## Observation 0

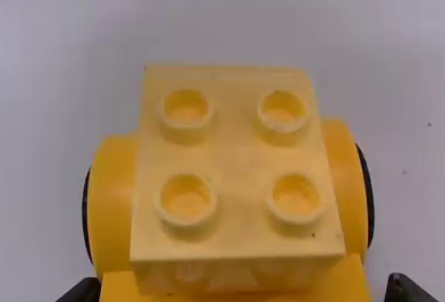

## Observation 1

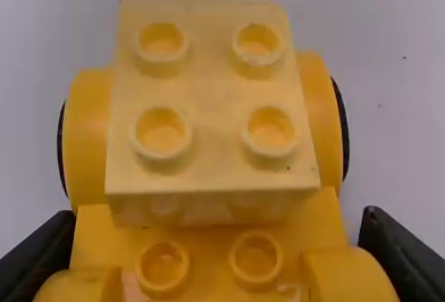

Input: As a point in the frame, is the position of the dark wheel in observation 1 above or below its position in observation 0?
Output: above
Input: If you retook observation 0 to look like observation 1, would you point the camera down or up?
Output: down
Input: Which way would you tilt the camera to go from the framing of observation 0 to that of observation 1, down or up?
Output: down
